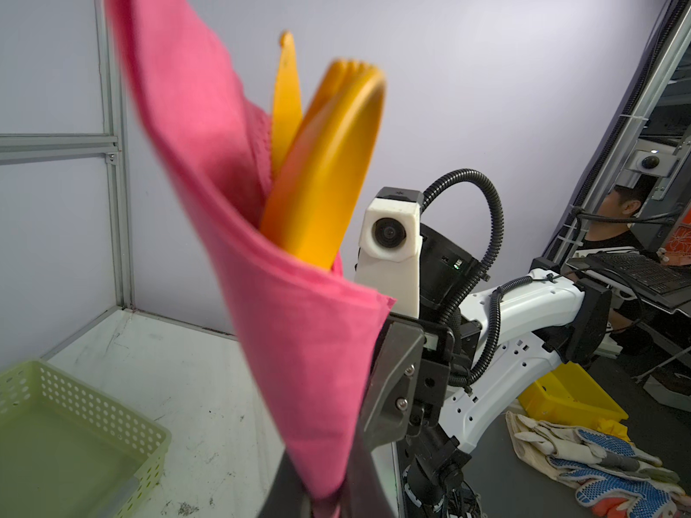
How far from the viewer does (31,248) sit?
49.9cm

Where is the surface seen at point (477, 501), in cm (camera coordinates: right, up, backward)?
(23.2, -40.0, -53.4)

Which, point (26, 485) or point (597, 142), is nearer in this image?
point (26, 485)

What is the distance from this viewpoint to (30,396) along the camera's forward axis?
45.8 centimetres

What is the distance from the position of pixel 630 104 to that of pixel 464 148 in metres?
0.289

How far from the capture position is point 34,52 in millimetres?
433

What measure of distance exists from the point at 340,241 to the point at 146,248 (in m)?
0.830

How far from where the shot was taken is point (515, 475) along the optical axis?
611mm

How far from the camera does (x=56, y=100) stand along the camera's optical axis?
19.01 inches

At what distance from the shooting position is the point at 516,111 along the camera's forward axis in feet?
1.937

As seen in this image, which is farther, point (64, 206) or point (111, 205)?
point (111, 205)

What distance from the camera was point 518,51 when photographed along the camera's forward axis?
55.4 cm

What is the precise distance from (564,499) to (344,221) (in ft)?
2.642

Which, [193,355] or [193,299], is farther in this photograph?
[193,299]

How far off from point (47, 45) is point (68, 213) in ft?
0.907

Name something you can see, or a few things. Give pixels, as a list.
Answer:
- slim orange plastic utensils (325, 171)

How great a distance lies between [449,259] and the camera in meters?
0.257

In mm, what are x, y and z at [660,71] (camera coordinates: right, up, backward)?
(547, 305, -539)
